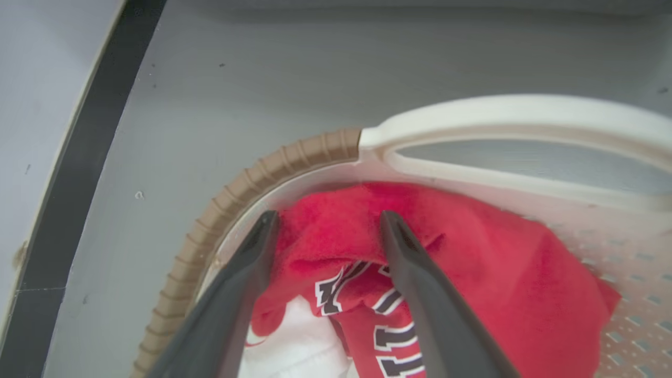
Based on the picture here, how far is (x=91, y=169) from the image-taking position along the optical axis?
30.4cm

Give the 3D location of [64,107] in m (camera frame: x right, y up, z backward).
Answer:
(-0.301, 0.084, -0.268)

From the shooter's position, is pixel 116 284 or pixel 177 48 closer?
pixel 116 284

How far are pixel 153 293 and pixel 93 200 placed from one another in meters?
0.152

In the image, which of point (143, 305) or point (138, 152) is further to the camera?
point (138, 152)

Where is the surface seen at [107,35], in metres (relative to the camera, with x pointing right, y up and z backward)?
(-0.282, 0.183, -0.300)

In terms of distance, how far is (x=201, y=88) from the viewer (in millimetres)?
329

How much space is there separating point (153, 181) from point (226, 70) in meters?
0.164

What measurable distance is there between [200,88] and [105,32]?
0.129m

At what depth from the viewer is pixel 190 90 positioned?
1.088 ft

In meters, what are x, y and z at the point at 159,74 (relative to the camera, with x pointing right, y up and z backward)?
(-0.241, 0.149, -0.342)

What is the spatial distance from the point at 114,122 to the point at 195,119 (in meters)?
0.111

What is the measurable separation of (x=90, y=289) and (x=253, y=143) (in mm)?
248

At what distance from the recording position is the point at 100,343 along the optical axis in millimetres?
257

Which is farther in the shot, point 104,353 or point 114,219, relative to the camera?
point 114,219

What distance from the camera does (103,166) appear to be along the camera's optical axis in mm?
317

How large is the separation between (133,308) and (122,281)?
3.4cm

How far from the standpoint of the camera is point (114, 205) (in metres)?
0.302

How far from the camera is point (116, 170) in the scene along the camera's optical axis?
316 mm

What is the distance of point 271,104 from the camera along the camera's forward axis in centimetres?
29.8

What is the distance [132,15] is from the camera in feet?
1.062
